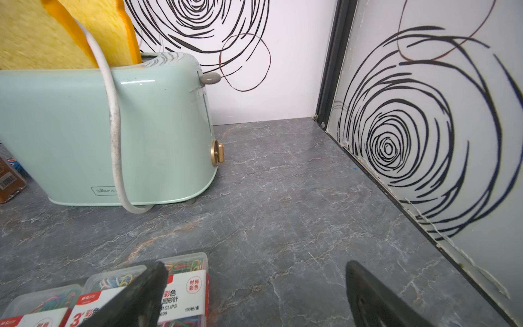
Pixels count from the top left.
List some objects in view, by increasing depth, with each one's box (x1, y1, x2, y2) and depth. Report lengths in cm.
1. yellow bread slice: [60, 0, 142, 66]; 17.0 cm
2. mint green toaster: [0, 53, 223, 206]; 17.9 cm

